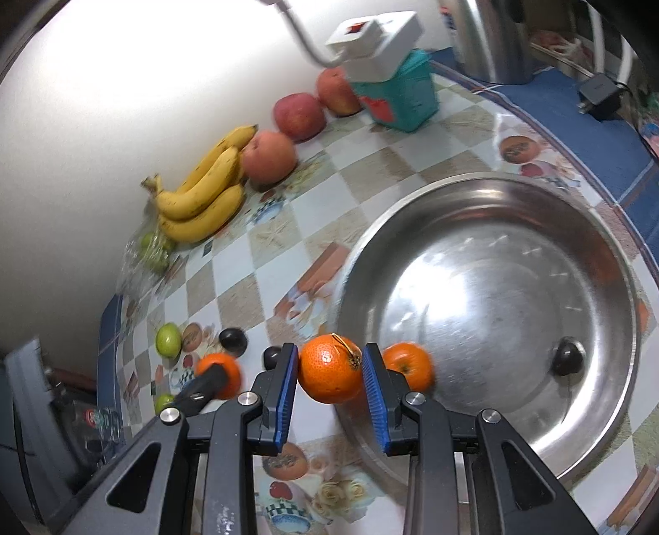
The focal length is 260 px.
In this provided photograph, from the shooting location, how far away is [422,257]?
0.650ft

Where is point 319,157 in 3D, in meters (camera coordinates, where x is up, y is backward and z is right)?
(0.143, -0.313, -0.013)

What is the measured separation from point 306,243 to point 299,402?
0.502 ft

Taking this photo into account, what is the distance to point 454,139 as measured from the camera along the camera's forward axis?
9.02 inches

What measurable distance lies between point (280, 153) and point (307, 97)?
10.4cm

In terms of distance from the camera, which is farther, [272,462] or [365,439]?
[272,462]

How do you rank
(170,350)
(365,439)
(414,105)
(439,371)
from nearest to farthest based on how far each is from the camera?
(365,439), (439,371), (414,105), (170,350)

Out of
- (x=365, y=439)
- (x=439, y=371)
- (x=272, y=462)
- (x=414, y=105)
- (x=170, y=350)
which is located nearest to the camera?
(x=365, y=439)

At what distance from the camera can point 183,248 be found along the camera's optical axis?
402 mm

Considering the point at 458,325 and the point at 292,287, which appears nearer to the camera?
the point at 458,325

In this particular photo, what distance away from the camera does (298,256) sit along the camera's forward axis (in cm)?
26.0

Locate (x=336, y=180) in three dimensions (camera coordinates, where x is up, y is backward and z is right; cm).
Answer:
(9.7, -27.8, 0.8)

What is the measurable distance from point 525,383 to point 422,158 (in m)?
0.23

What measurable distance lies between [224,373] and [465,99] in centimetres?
39.3

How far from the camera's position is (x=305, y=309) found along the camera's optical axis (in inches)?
9.15

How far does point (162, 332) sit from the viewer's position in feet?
0.94

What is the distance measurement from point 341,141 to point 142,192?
400 mm

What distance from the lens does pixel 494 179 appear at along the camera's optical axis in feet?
0.53

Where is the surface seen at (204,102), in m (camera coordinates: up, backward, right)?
(0.277, -0.324, -0.204)

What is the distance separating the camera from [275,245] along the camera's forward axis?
283 mm

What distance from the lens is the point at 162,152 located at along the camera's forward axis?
1.189 ft

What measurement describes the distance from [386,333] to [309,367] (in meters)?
0.09

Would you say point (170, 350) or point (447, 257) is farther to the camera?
point (170, 350)
